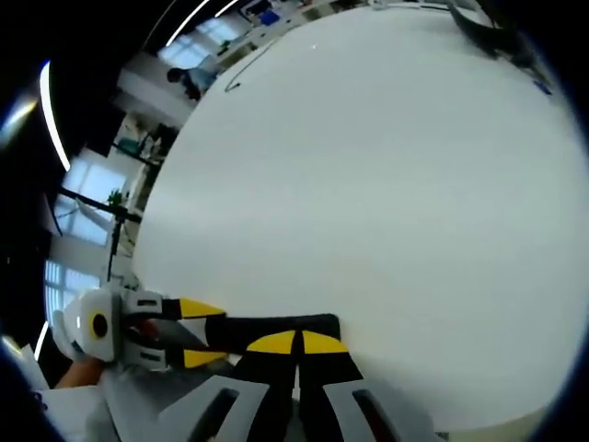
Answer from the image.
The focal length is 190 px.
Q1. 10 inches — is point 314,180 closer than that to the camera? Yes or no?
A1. yes

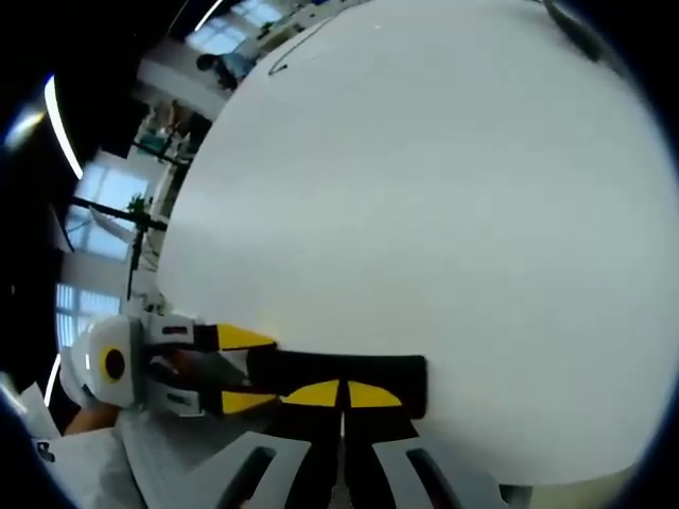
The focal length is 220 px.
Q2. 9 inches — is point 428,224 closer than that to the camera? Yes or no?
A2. yes

